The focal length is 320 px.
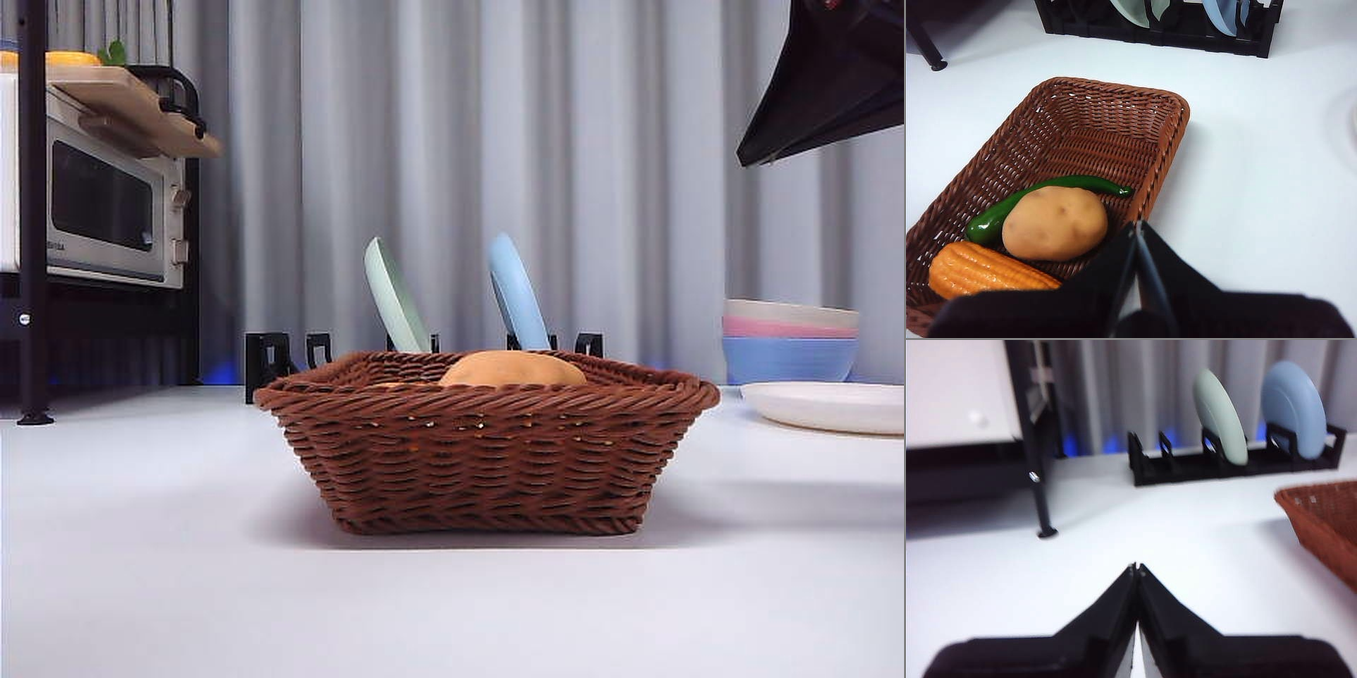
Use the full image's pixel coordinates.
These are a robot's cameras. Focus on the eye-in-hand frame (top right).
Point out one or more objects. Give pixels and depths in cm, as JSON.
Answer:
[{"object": "corn", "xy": [984, 271], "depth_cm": 25.0}, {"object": "potato", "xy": [1055, 222], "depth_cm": 25.9}, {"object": "cucumber", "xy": [990, 219], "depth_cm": 29.1}, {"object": "basket", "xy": [1118, 112], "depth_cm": 37.9}]

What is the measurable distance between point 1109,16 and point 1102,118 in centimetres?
26.7

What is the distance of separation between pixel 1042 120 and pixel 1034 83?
0.149 metres

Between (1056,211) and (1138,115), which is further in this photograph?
(1138,115)

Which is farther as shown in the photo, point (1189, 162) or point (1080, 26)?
point (1080, 26)

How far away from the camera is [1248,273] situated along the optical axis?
0.944ft

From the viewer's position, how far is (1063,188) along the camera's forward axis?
0.933ft

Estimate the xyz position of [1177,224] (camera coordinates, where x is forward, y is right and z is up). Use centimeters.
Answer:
(32.5, 4.1, -5.8)

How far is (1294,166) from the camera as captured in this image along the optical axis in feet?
1.170

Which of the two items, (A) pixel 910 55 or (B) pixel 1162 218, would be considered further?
(A) pixel 910 55

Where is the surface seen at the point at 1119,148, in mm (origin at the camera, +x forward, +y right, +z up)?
(384, -21, 24)

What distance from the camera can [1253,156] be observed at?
371 millimetres

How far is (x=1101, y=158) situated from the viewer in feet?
1.233

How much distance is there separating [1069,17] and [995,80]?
17.4 centimetres

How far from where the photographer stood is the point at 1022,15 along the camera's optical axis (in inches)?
25.47

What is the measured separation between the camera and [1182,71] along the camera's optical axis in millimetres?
484

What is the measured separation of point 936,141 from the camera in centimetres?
43.3

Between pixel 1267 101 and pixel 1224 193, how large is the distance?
164mm
